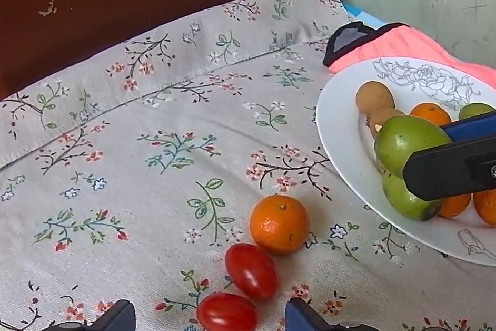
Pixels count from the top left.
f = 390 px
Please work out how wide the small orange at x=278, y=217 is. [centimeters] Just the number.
3
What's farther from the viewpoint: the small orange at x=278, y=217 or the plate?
plate
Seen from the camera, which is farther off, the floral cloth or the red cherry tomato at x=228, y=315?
floral cloth
